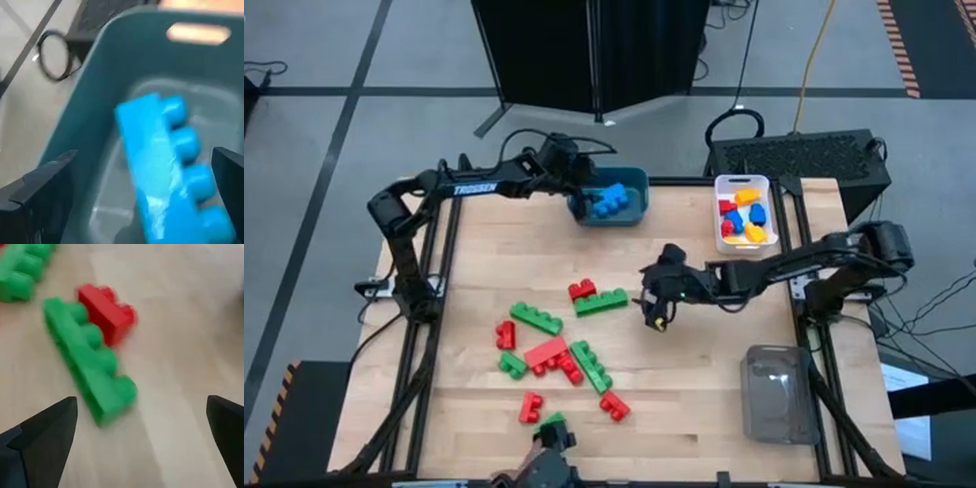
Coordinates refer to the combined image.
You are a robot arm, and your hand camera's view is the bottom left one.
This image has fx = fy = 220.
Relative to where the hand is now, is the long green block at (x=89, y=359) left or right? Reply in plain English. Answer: Should be left.
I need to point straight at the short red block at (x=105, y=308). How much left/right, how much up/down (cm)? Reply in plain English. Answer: Slide 2.5 cm to the left and 3.4 cm up.
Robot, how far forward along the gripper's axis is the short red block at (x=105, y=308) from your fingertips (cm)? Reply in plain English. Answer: I'd say 12.5 cm.
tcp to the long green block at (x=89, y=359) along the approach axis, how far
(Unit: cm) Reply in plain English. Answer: About 8.1 cm.
